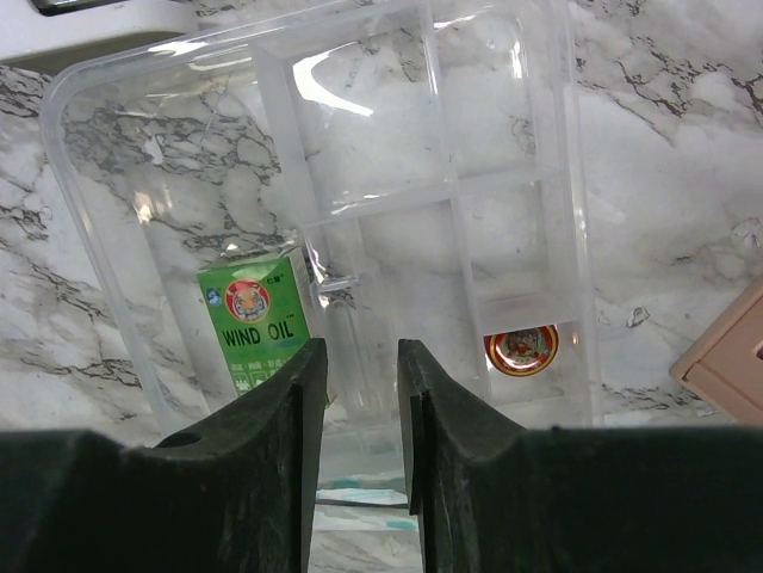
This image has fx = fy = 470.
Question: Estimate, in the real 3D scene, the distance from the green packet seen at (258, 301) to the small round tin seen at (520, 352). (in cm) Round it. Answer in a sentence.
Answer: It's about 9 cm.

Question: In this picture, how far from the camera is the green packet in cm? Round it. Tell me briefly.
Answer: Close to 15 cm.

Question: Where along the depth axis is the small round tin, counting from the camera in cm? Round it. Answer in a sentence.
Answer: I'd estimate 17 cm.

